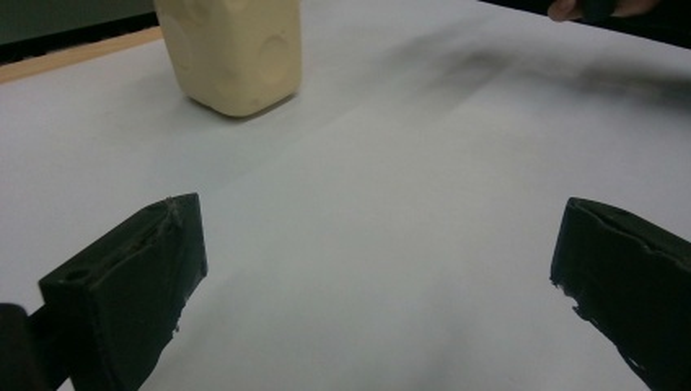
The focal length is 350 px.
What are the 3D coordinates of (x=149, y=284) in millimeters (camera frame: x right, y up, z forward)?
(-38, -17, 68)

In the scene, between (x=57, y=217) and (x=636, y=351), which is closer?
(x=636, y=351)

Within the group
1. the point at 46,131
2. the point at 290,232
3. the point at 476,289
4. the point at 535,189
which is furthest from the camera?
the point at 46,131

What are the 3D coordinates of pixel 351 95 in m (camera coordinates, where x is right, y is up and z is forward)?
(0.006, 0.088, 0.311)

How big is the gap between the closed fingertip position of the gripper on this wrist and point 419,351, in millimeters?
75

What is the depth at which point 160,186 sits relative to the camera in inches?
8.49

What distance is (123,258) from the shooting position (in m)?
0.062

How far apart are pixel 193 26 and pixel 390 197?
17.1 centimetres

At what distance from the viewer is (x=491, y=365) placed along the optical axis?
0.484ft

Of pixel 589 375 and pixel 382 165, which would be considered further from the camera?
pixel 382 165

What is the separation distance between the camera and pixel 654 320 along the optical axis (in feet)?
0.212

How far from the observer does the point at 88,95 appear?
291 millimetres

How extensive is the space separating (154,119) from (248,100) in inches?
3.03

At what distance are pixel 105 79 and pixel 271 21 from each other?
0.595 ft

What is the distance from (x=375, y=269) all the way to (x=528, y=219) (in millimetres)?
103

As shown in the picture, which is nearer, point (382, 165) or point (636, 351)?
point (636, 351)

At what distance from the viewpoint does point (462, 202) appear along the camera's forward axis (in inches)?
8.59

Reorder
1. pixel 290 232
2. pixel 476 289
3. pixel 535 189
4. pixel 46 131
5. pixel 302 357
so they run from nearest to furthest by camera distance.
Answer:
1. pixel 302 357
2. pixel 476 289
3. pixel 290 232
4. pixel 535 189
5. pixel 46 131

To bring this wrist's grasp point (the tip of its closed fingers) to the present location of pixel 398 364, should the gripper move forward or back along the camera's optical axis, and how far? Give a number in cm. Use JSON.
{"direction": "forward", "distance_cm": 3.4}

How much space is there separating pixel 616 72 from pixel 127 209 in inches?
18.68

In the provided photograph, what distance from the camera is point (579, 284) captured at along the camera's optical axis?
3.16 inches

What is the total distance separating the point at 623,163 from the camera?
257 mm

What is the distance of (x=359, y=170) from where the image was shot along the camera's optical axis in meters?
0.236

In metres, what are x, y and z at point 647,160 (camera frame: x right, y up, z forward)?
(0.226, 0.026, 0.261)

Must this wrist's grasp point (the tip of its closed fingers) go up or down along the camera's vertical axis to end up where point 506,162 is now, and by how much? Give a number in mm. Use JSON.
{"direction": "up", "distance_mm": 30}

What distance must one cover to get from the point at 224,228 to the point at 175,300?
12.1 cm

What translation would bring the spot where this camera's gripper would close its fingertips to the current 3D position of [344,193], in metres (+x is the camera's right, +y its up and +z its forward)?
(-0.010, 0.008, 0.107)
